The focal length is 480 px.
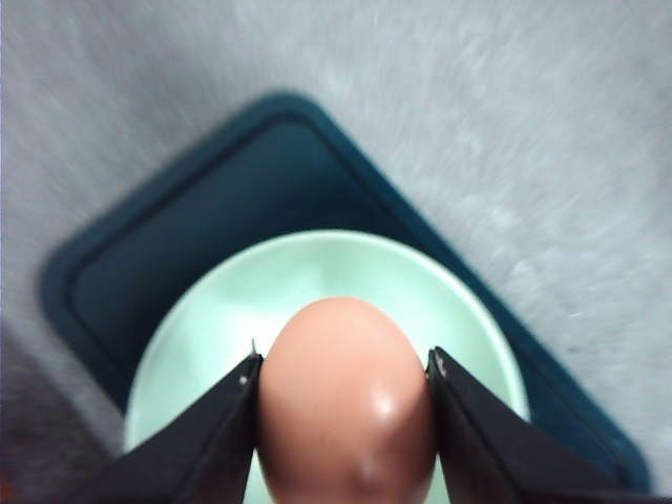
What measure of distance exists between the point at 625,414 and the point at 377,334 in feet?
0.623

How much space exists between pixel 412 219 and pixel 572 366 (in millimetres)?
108

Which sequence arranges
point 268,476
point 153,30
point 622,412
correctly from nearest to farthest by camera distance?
point 268,476 < point 622,412 < point 153,30

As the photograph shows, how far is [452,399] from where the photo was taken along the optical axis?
103 mm

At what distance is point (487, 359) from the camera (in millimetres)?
180

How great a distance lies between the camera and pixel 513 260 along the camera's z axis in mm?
245

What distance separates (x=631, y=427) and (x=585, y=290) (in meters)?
0.070

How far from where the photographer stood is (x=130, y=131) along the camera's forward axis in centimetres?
24.5

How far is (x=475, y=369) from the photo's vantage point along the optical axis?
186 millimetres

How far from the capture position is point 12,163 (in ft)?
0.781

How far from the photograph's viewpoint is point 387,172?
0.249 meters

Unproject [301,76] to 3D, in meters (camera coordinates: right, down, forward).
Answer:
(-0.026, -0.094, 0.257)

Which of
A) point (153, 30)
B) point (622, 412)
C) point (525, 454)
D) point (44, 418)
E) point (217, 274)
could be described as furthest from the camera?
point (153, 30)

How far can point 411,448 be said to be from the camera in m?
0.103

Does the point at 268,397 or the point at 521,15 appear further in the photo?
the point at 521,15

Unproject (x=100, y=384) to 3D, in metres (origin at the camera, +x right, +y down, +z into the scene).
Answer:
(-0.113, 0.060, 0.217)

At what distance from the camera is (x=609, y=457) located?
0.739ft

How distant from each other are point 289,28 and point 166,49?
66 mm

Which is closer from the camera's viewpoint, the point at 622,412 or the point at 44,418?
the point at 44,418

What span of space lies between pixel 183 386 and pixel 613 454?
0.197 m

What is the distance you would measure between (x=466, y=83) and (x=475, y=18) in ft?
0.135

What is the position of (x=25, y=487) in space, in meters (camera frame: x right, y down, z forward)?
(-0.141, 0.103, 0.206)
